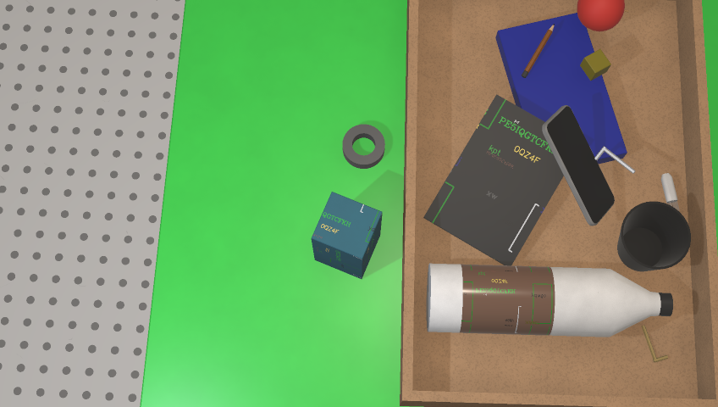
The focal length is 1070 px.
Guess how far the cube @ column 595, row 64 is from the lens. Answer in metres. 1.46m.
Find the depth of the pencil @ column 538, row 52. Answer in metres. 1.48m.
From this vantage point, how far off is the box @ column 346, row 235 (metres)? 1.33m.
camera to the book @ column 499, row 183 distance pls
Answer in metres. 1.44m.
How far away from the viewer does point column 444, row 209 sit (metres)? 1.44m.
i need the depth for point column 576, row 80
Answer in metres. 1.48m.
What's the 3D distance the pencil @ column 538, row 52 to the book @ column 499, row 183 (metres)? 0.20m.
